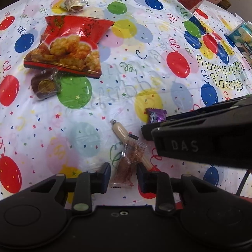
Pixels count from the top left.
Prompt: Which sits closer to the camera, the red snack bag @ x=67, y=44 or the balloon-printed tablecloth @ x=107, y=93, in this frame?
Response: The red snack bag

Prompt: Which sits closer to the camera, pixel x=220, y=171 or the pale sausage stick @ x=119, y=130, in this frame?
Response: The pale sausage stick @ x=119, y=130

Prompt: Which sits closer to the camera, pixel x=135, y=36 or pixel x=89, y=113, in this frame?
Response: Pixel x=89, y=113

Prompt: How much distance separates the camera from pixel x=167, y=108?
Response: ~19.3 cm

Prompt: How far off is pixel x=7, y=77 from whoever took this picture?
Response: ~15.1 cm

Prompt: Under 40 cm from the camera, pixel x=98, y=92? Reply YES or NO.
Response: YES

Prompt: Camera-to-pixel x=4, y=81 range?
Response: ~14.9 cm

